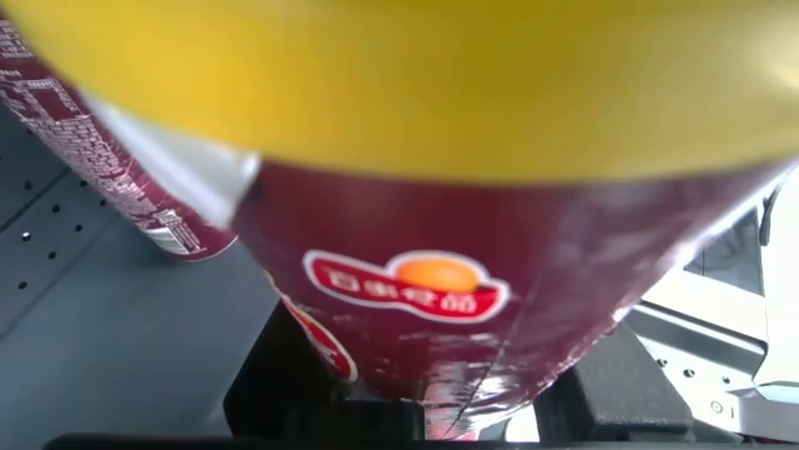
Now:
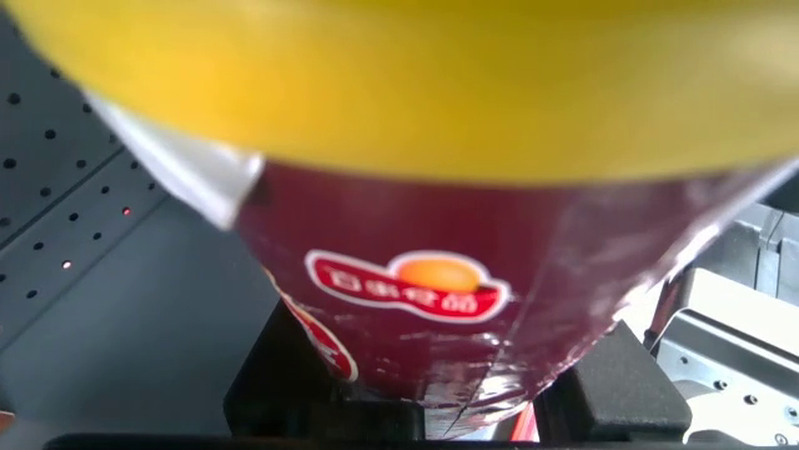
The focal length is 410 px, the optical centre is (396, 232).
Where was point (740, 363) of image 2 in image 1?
[680, 340]
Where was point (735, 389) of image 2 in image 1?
[676, 365]
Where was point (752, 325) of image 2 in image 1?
[683, 303]
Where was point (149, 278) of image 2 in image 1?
[57, 352]
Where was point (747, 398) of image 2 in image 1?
[685, 372]
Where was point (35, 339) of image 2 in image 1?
out of view
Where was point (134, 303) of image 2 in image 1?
[41, 382]
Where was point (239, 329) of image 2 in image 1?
[161, 394]
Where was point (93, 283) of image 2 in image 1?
out of view
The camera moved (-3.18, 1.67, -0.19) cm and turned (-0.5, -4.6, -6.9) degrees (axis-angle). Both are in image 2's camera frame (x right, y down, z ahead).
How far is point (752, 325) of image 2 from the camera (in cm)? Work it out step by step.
Same point in image 1: (683, 303)
Lens distortion: small
Corrected for the turn = (683, 303) rotated by (0.5, 4.6, 6.9) degrees = (723, 342)
Disparity in x = 723 - 752 = -29 px
Pixels from centre = 723 - 396 = 327 px
Depth = (focal length * move right - pixels from centre * move ahead) / disparity = (410 * (-3.18) - 327 * (-0.19)) / (-29) = (-1303.8 - (-62.13)) / (-29) = -1241.67 / (-29) = 42.8 cm
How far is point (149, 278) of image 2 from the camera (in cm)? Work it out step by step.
Same point in image 1: (57, 352)
Lens distortion: small
Corrected for the turn = (57, 352) rotated by (0.5, 4.6, 6.9) degrees = (99, 304)
Disparity in x = 99 - 149 = -50 px
Pixels from centre = 99 - 396 = -297 px
Depth = (focal length * move right - pixels from centre * move ahead) / disparity = (410 * (-3.18) - (-297) * (-0.19)) / (-50) = (-1303.8 - 56.43) / (-50) = -1360.23 / (-50) = 27.2 cm
